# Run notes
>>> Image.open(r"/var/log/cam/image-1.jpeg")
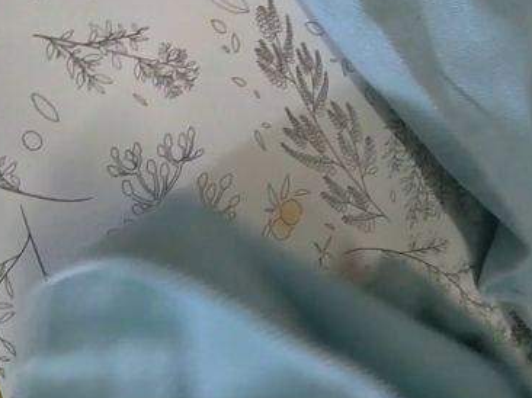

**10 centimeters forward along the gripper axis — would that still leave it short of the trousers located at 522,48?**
Yes

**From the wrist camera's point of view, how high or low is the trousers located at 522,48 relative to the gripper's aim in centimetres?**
up 0.6

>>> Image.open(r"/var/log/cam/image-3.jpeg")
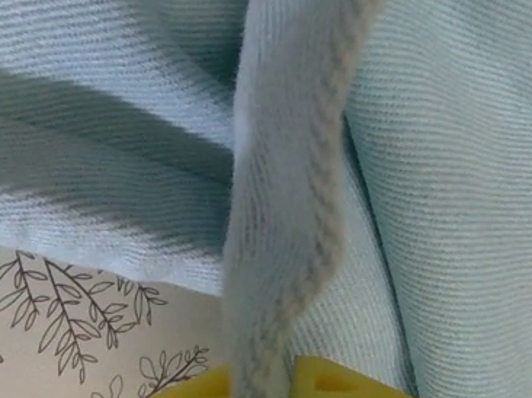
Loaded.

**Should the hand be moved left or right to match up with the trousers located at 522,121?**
right

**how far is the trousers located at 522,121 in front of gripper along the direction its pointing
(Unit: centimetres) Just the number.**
4.7

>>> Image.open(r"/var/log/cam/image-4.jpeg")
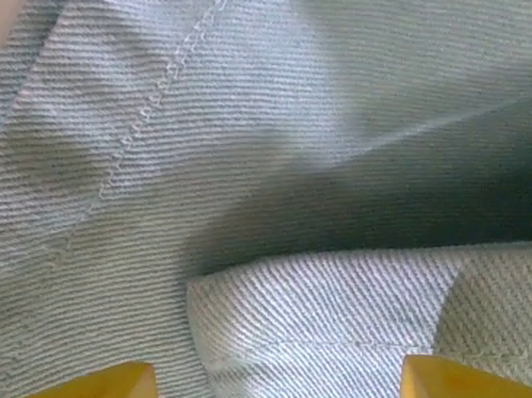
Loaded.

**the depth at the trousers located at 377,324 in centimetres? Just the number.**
10.2

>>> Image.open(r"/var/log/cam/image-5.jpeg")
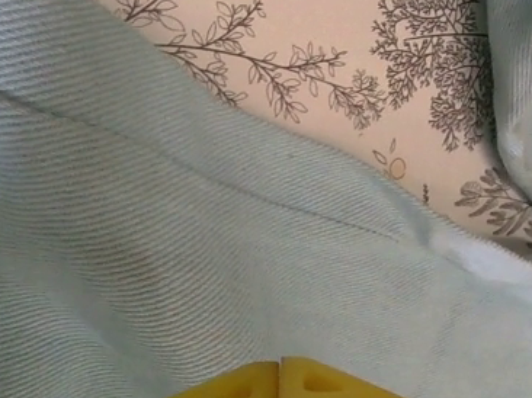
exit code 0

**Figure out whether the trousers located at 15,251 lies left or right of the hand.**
left

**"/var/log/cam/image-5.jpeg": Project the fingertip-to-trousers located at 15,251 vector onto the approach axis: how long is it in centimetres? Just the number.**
4.0

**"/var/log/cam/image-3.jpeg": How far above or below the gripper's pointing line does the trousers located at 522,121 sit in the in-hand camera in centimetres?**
up 2.9

